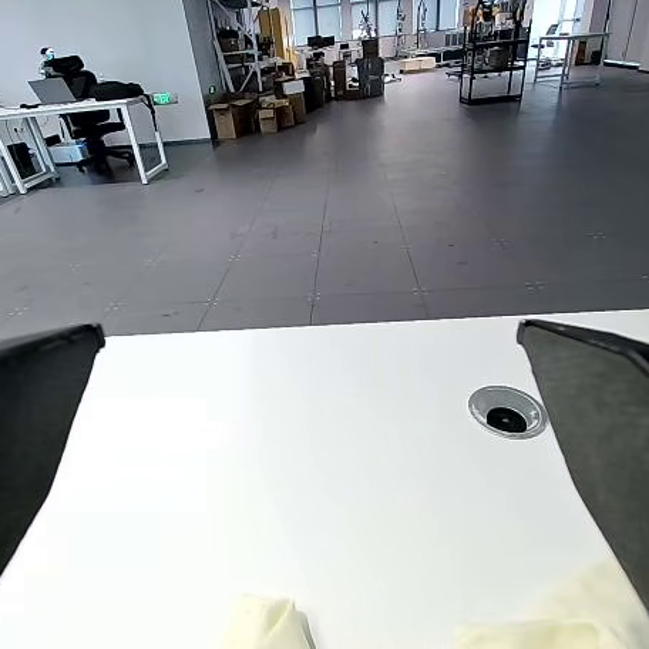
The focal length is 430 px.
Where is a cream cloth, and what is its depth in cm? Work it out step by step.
Location: (264, 624)
Opposite edges: (229, 622), (308, 622)
Size in the image = 308 − 229 = 79 px
True size ≈ 4.8 cm
Distance from the camera = focal length × true size / size in the image = 430 × 4.8 / 79 = 26.1 cm
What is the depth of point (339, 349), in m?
0.497
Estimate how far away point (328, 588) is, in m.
0.273
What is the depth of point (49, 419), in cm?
8.1
